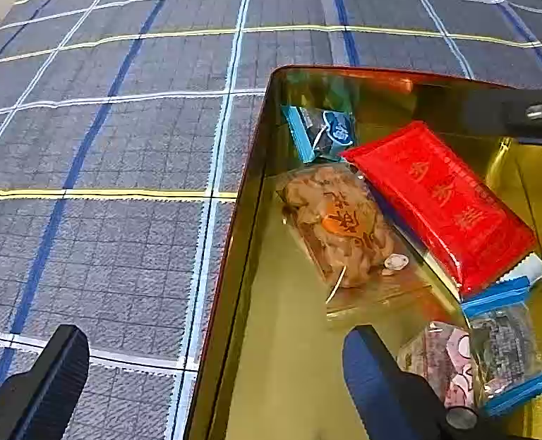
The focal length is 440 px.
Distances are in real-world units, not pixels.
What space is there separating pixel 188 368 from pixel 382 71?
0.21 metres

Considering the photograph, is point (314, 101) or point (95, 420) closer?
point (95, 420)

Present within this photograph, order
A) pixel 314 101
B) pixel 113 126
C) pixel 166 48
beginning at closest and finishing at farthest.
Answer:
1. pixel 314 101
2. pixel 113 126
3. pixel 166 48

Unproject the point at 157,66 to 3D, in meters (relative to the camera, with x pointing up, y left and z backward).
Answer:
(0.141, 0.101, -0.370)

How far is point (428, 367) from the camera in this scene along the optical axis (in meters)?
0.16

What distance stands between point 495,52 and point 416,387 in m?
0.40

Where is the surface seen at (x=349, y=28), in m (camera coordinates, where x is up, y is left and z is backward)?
(0.187, -0.081, -0.394)

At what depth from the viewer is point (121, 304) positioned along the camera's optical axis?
8.82 inches

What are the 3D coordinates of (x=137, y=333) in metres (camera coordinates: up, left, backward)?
(-0.060, 0.069, -0.213)

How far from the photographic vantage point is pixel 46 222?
0.26 m

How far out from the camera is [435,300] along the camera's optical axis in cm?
21.4

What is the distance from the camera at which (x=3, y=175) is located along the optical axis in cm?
29.5

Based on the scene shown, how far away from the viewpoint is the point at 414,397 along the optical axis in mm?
84

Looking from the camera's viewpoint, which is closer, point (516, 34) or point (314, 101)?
point (314, 101)

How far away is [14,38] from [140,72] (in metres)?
0.26

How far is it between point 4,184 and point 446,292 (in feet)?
1.03

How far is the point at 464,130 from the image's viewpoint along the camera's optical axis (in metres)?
0.28

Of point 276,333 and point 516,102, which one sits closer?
point 516,102

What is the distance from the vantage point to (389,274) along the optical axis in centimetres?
21.8

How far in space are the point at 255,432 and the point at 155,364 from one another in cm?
6.1

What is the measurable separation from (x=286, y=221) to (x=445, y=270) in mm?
94

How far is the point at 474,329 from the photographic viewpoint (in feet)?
0.62

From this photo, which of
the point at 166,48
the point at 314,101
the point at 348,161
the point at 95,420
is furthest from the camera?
the point at 166,48
